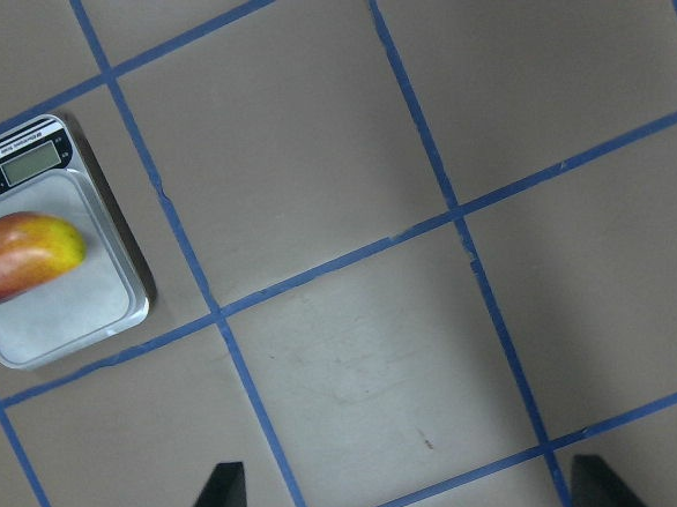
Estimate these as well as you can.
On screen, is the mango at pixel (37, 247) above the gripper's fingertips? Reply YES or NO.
YES

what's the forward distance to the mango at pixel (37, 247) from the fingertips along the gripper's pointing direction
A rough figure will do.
10 in

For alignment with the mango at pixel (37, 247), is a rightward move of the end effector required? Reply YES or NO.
NO

